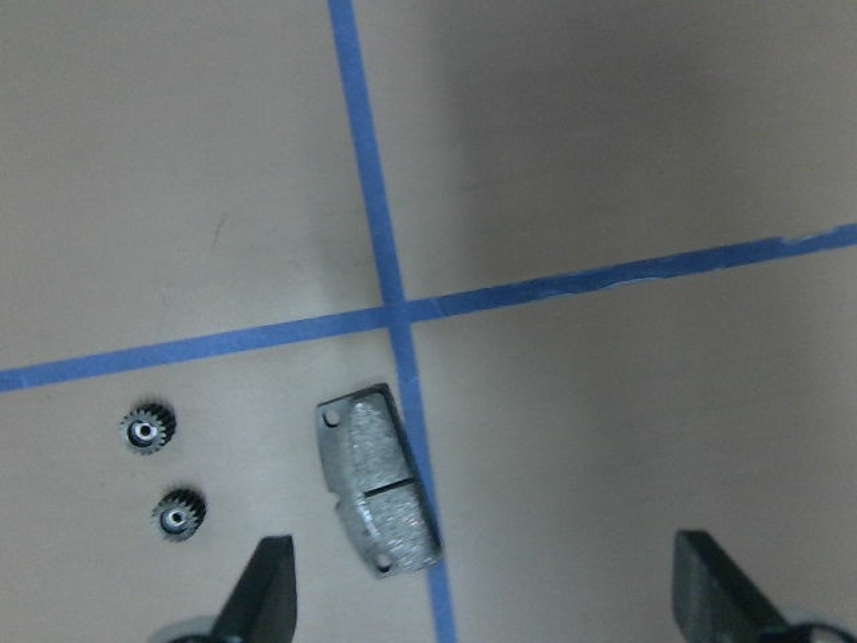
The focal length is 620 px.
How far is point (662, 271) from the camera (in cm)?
28.0
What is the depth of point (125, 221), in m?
0.271
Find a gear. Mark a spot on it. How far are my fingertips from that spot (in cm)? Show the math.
Where the fingertips would meet: at (480, 546), depth ~ 16.0 cm
Gear: at (180, 512), depth ~ 28.2 cm
Ahead = object depth - fingertip depth = 28.2 - 16.0 = 12.2 cm
Right of the fingertips ~ -12.7 cm
Down from the fingertips ~ 2.8 cm
Total distance = sqrt(ahead**2 + right**2 + down**2) = sqrt(12.2**2 + (-12.7)**2 + 2.8**2) = 17.8 cm
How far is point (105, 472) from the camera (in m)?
0.287
